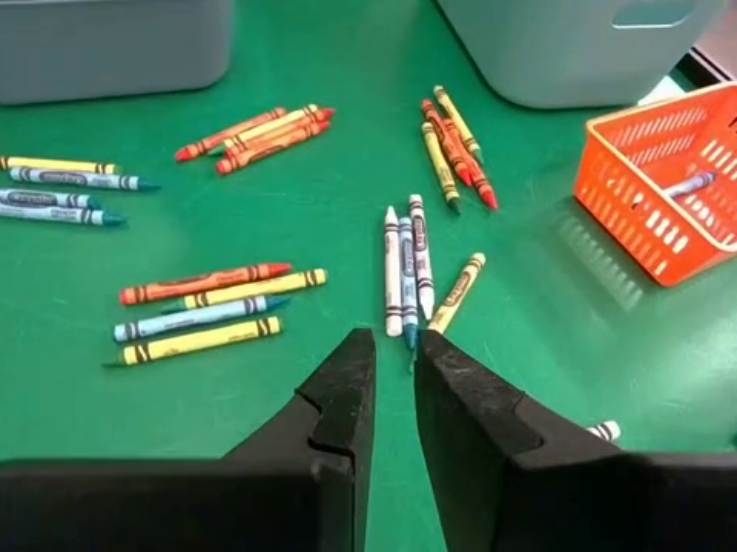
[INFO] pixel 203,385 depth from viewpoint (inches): 9.7
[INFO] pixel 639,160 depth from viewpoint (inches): 14.5
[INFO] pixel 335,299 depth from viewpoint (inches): 11.2
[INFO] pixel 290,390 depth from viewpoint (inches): 9.8
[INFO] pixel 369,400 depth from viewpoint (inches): 3.1
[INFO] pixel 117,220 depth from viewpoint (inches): 11.6
